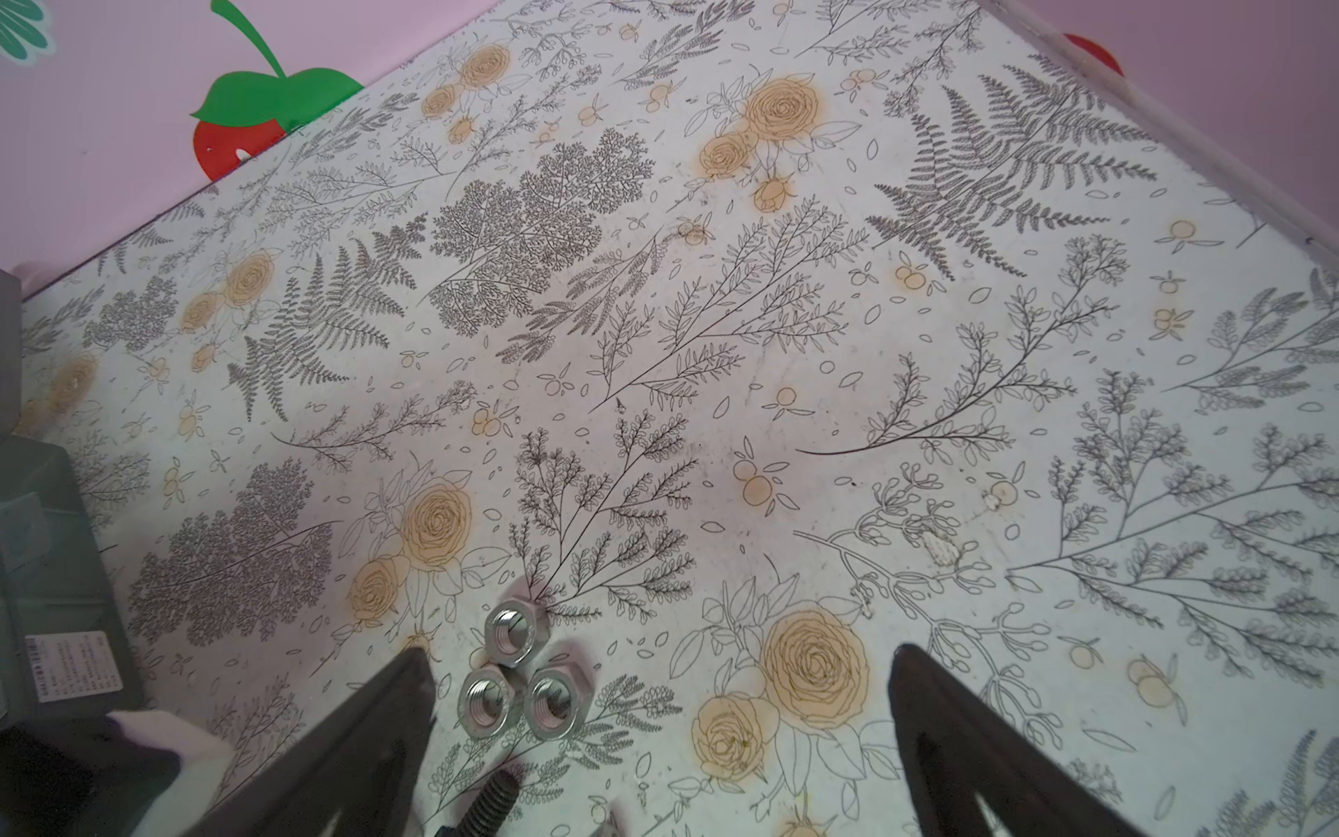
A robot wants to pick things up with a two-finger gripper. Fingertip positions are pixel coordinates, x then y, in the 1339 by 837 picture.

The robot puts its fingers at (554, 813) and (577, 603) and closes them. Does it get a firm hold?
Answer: Yes

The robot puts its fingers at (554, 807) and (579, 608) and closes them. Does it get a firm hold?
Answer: Yes

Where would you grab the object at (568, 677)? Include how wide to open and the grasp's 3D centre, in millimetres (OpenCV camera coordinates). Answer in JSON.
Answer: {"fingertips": [[552, 764], [579, 642]], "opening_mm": 43, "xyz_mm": [-39, 112, 194]}

